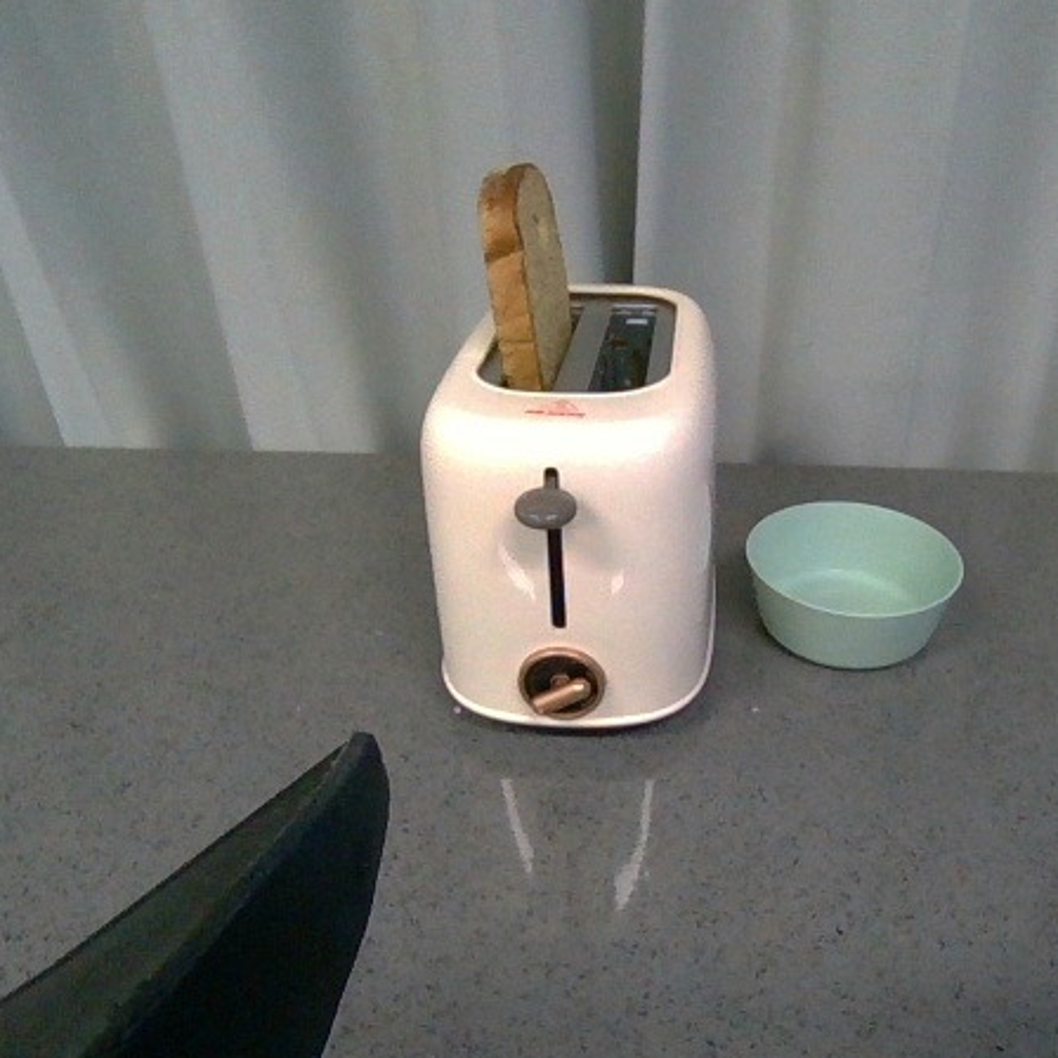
Do you know how wide the mint-green bowl is? Round it.
Answer:
11 cm.
